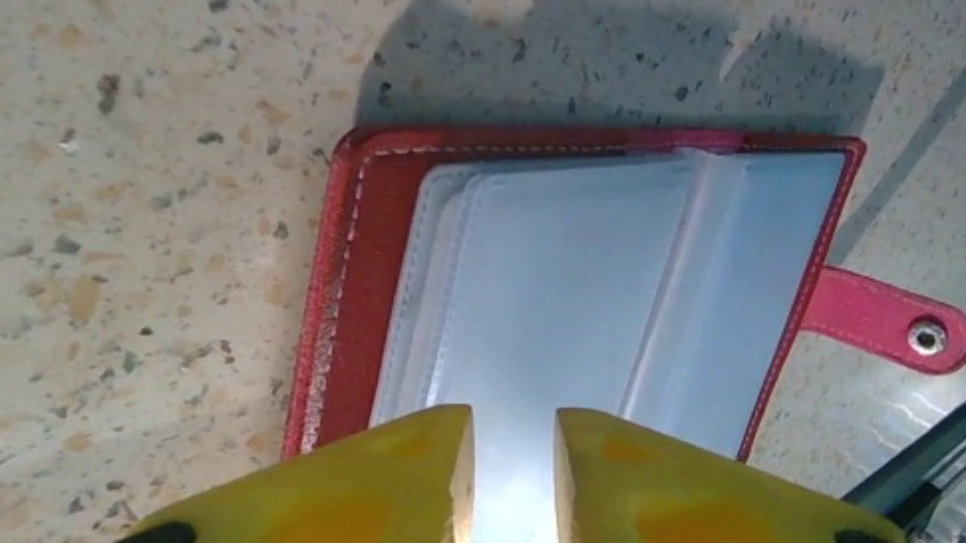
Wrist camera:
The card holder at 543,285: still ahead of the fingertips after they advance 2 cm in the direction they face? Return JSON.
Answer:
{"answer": true}
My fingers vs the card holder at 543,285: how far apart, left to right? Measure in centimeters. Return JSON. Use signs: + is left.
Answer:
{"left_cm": -0.5}
